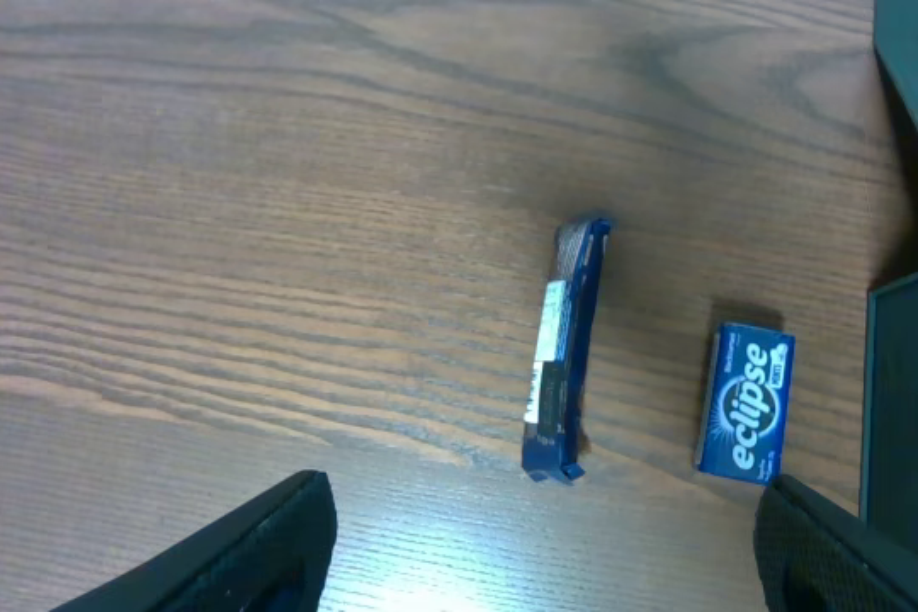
How far away along the pointing direction is the dark blue foil snack pack @ (555, 407) from the gripper fingertips in cm? Answer in JSON.
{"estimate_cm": 14.9}
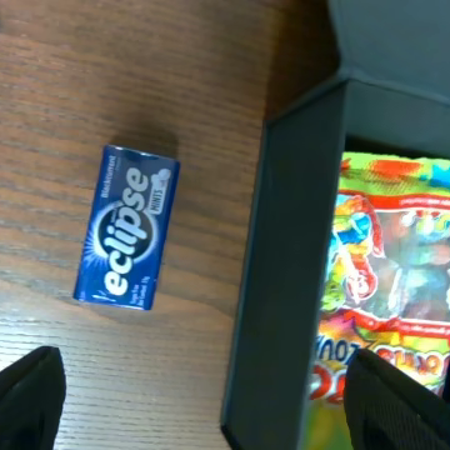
How far away along the pointing direction is the blue Eclipse gum pack @ (136, 185) from the gripper fingertips in cm? Answer in JSON.
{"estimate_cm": 11.5}
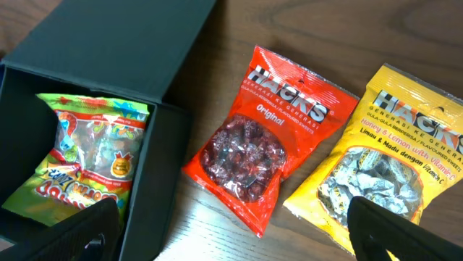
How far away along the pointing direction is the orange-red candy bag @ (291, 108) from the gripper fingertips in cm? Answer in JSON.
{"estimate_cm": 14.8}
